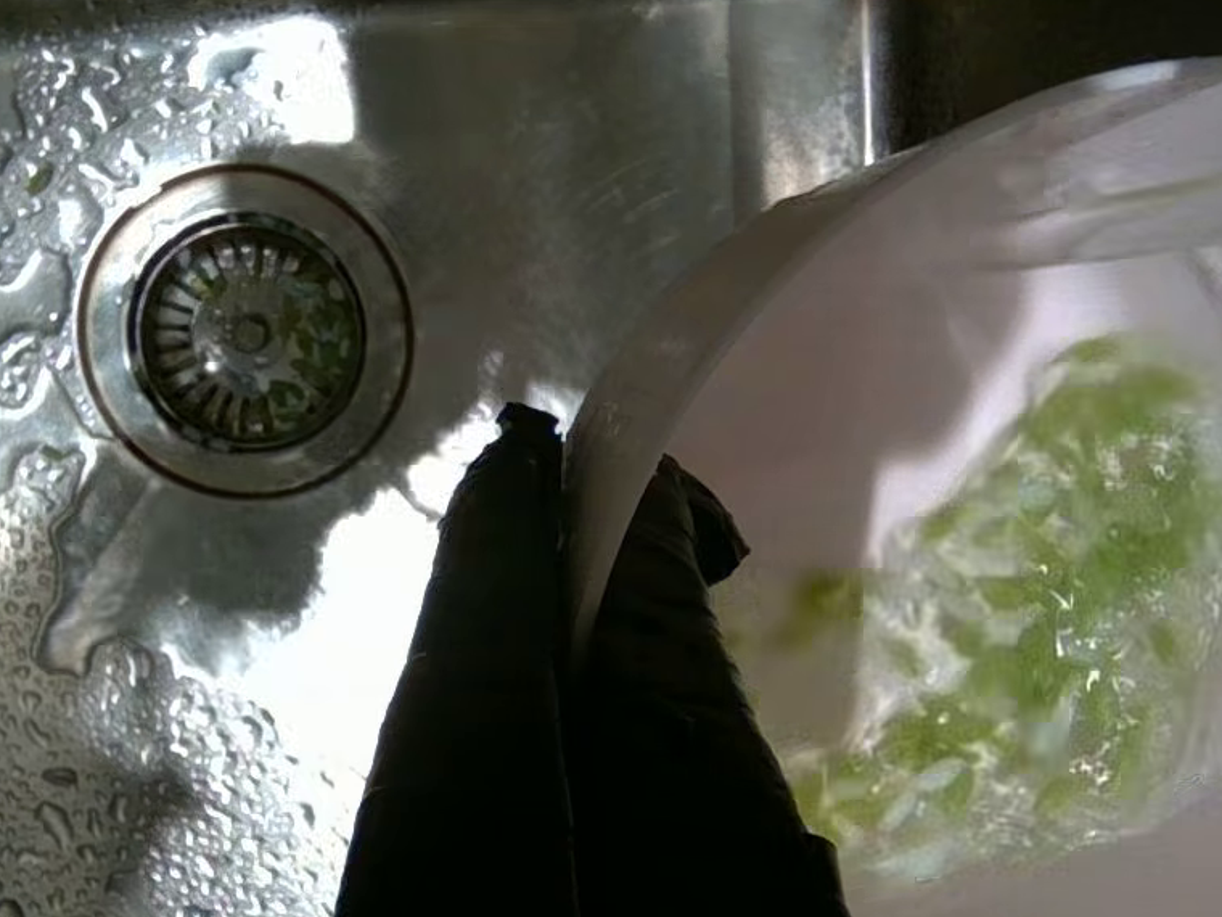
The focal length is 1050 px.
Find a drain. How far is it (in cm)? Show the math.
Pixel: (240, 298)
Edges: (148, 202), (344, 464)
Size in pixels = sqrt((344 - 148)**2 + (464 - 202)**2) = 327 px
Actual size ~ 11.7 cm
Depth = focal length * actual size / size in pixels = 1050 * 11.7 / 327 = 37.6 cm
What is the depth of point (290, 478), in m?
0.405
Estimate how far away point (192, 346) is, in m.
0.388
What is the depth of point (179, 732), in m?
0.426
